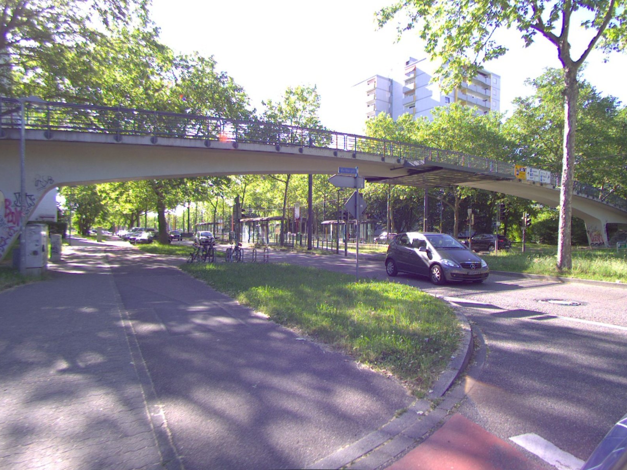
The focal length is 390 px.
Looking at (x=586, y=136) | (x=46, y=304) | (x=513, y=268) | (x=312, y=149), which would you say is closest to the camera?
(x=46, y=304)

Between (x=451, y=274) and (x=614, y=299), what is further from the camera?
(x=451, y=274)

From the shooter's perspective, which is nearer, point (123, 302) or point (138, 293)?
point (123, 302)

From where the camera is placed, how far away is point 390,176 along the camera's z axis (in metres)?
26.2

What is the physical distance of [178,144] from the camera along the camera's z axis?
50.9ft

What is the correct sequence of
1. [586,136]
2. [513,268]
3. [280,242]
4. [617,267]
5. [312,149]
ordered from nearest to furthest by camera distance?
[617,267], [513,268], [312,149], [280,242], [586,136]

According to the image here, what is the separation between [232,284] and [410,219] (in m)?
67.2

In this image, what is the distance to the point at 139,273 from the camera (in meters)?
12.2

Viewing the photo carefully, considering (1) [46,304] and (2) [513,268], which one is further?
(2) [513,268]

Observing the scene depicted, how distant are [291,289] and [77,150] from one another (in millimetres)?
10926

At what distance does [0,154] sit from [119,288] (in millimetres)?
8420

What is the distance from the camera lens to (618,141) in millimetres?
44718

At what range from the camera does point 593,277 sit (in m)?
11.9

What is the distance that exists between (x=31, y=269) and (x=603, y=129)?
5355 cm

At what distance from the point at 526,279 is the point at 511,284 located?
1760mm

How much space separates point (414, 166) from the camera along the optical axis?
895 inches

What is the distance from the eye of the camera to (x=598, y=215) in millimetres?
40601

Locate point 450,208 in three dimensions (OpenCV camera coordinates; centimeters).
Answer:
(2102, -391, 5920)

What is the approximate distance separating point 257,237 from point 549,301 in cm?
3255

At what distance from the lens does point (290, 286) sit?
938 cm

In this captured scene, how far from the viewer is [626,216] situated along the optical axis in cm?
4440

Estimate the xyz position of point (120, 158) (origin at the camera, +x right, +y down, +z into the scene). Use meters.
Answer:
(-7.69, -2.95, 15.54)

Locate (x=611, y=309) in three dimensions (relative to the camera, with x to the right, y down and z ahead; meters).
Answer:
(5.95, 1.43, 7.73)
